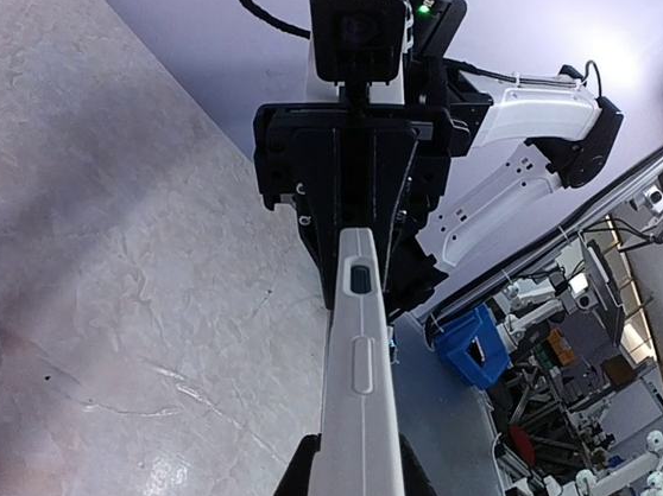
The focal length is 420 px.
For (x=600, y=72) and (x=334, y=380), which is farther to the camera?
(x=600, y=72)

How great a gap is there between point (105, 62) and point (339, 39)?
43.2cm

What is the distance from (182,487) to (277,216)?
0.43m

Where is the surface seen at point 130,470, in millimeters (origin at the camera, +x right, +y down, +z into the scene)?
(-118, 129, 202)

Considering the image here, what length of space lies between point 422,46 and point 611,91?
0.61m

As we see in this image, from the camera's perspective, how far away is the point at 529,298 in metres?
1.31

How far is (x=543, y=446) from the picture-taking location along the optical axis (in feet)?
10.03

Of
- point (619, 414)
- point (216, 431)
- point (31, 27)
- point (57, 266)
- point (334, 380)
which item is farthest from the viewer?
point (619, 414)

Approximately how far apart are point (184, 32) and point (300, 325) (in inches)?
20.26

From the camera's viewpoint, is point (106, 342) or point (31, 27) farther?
point (31, 27)

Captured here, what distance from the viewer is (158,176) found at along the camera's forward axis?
41.0 centimetres

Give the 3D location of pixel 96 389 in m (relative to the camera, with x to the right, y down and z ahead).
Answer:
(-0.143, 0.086, 0.218)

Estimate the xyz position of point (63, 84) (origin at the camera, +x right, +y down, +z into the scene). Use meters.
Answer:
(-0.272, -0.163, 0.342)

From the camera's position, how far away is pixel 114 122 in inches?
15.37

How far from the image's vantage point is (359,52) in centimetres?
15.3

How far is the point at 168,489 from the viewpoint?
214 millimetres

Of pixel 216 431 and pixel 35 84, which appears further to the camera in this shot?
pixel 35 84

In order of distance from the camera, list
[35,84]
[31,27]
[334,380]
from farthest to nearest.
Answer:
[31,27] > [35,84] > [334,380]

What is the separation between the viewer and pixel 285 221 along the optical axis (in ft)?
2.04

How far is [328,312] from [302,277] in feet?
0.19

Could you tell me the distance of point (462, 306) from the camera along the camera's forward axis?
841 millimetres

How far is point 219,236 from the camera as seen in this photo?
44.3cm

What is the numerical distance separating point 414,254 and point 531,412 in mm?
3642
